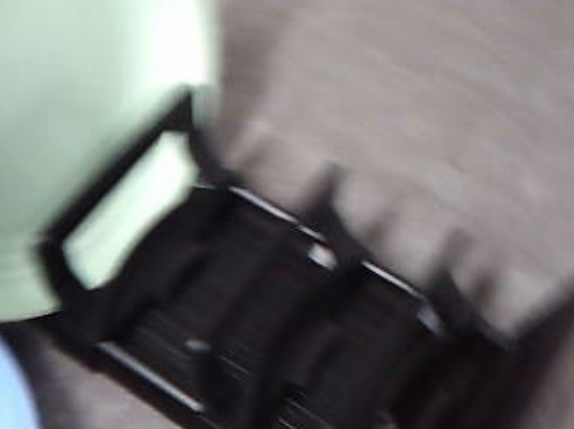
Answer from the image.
whats closer to the camera the rack at (304,345) or pixel (294,58)
a: pixel (294,58) b: the rack at (304,345)
-> b
Can you tell if pixel (498,379) is more than 7 in away from the camera?
a: Yes b: No
-> a
What's the distance to pixel (319,104) from the camera position?
a: 31 in b: 18 in
-> b
